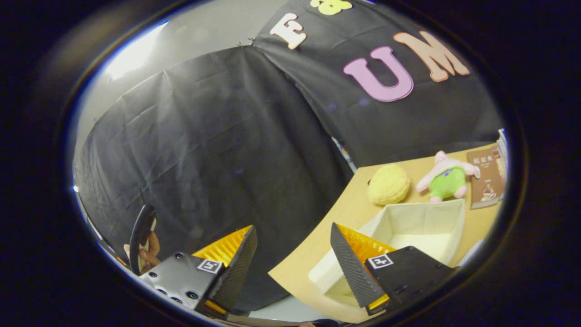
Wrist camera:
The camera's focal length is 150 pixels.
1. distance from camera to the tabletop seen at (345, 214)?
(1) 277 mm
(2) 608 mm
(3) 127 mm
2
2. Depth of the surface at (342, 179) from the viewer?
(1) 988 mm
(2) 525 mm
1
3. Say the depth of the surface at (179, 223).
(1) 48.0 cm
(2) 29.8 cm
1
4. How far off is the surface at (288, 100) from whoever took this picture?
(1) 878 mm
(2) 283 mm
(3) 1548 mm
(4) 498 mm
1
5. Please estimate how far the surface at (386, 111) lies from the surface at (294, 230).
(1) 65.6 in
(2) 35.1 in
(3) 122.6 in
2
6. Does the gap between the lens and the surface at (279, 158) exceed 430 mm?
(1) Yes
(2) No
1
